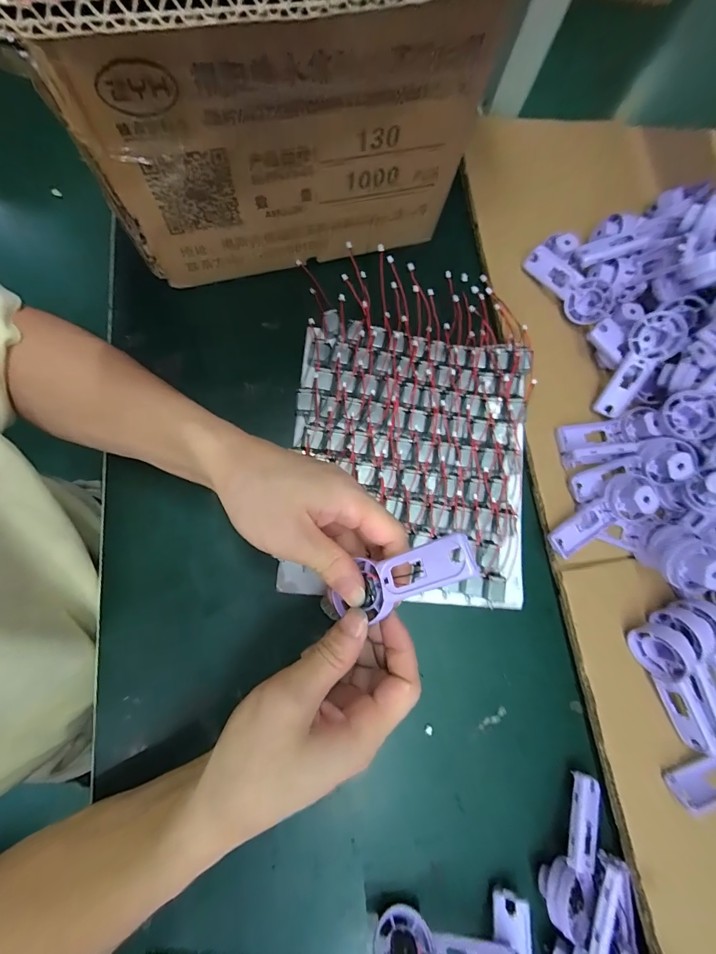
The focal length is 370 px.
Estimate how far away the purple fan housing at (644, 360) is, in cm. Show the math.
Endpoints: (684, 312), (593, 408)
Physical span ≈ 12.1 cm
Span in the image = √((684 − 593)² + (408 − 312)²) = 132 px
Distance = focal length × physical span ÷ span in the image = 370 × 12.1 ÷ 132 = 33.9 cm
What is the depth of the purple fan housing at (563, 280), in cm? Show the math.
Endpoints: (536, 246), (603, 318)
Physical span ≈ 9.6 cm
Span in the image = √((603 − 536)² + (318 − 246)²) = 98 px
Distance = focal length × physical span ÷ span in the image = 370 × 9.6 ÷ 98 = 36.2 cm
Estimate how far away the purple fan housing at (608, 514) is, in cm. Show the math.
Endpoints: (549, 541), (654, 486)
Physical span ≈ 9.9 cm
Span in the image = √((654 − 549)² + (541 − 486)²) = 119 px
Distance = focal length × physical span ÷ span in the image = 370 × 9.9 ÷ 119 = 30.8 cm
